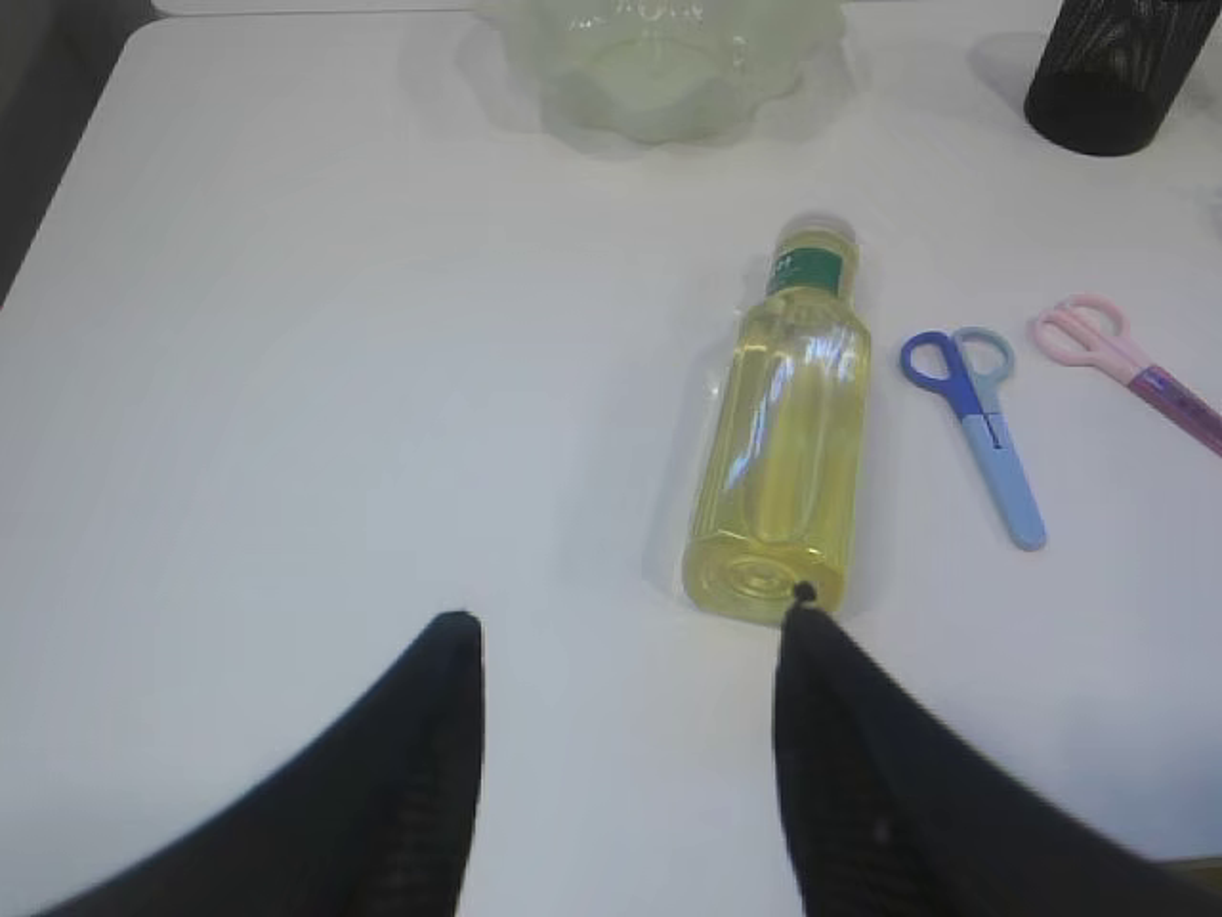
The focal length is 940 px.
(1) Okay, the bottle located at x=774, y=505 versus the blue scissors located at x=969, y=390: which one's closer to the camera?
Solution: bottle
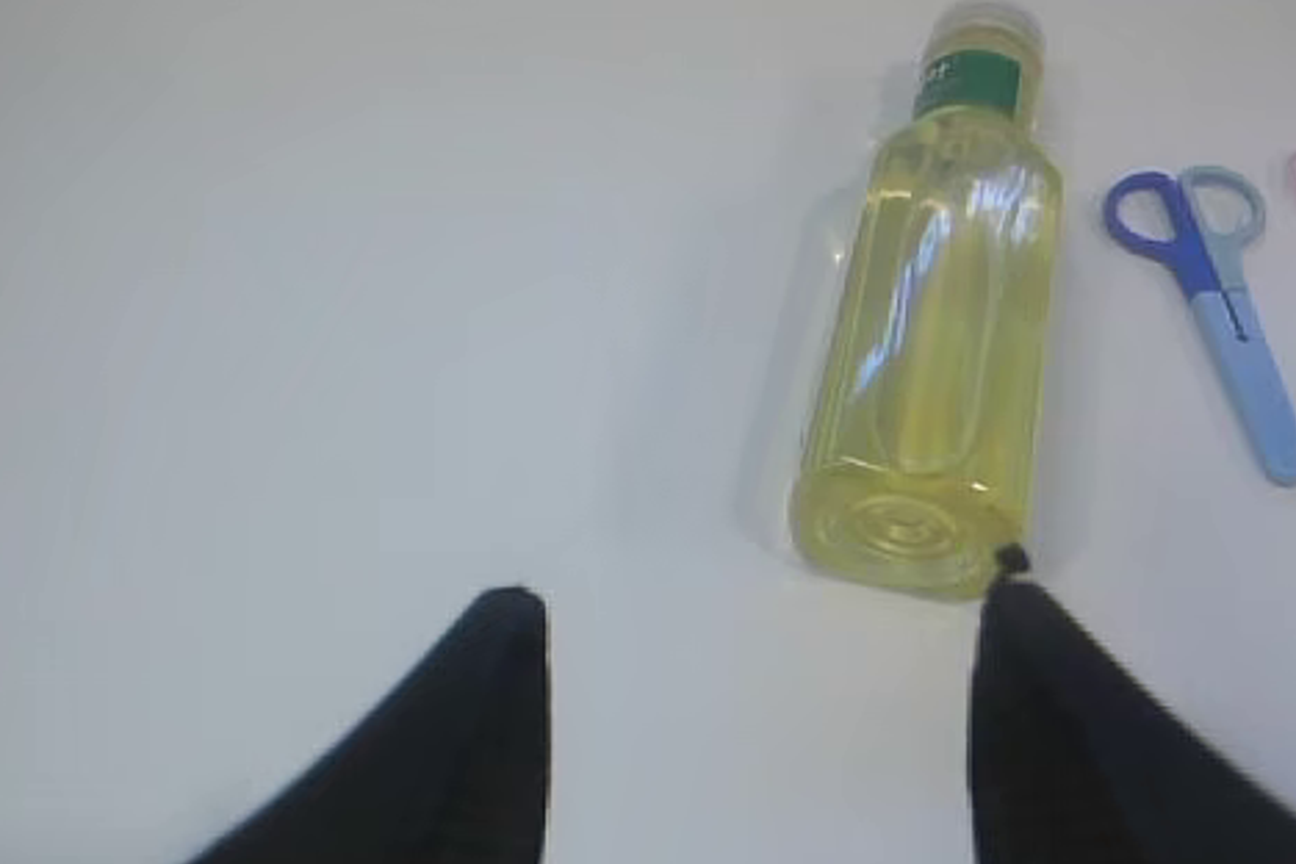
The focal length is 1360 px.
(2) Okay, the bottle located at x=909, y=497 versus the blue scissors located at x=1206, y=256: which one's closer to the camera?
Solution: bottle
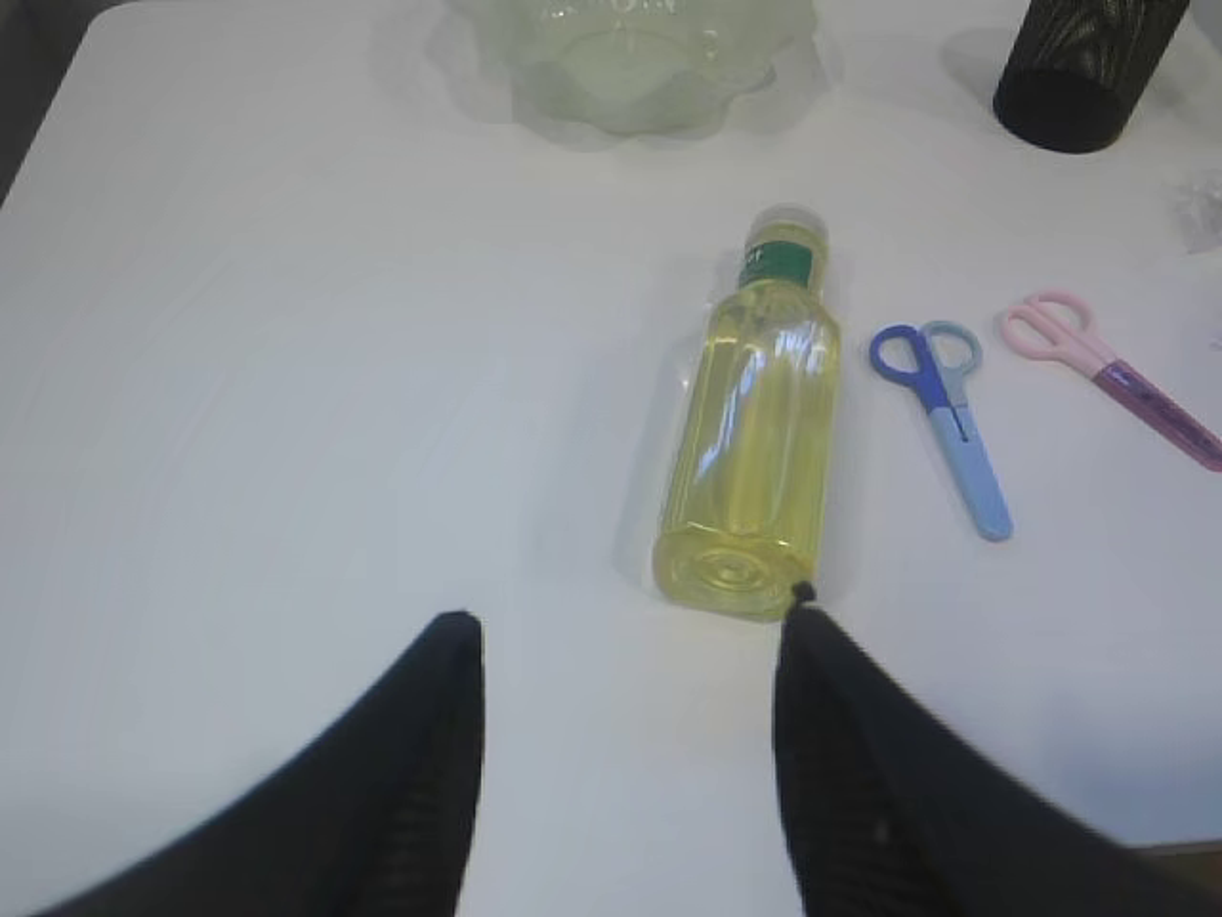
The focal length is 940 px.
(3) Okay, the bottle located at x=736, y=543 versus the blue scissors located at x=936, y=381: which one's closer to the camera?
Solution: bottle
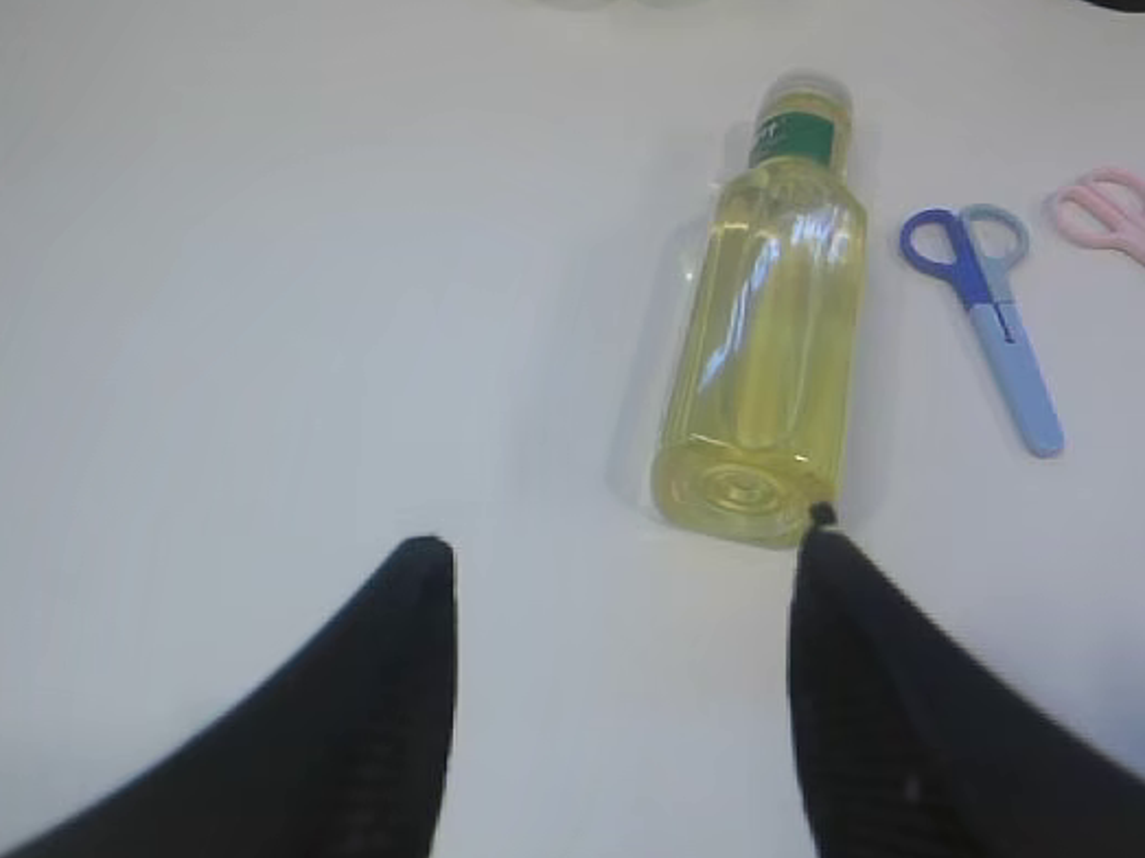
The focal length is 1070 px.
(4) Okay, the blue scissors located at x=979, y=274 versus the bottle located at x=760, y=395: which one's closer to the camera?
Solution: bottle
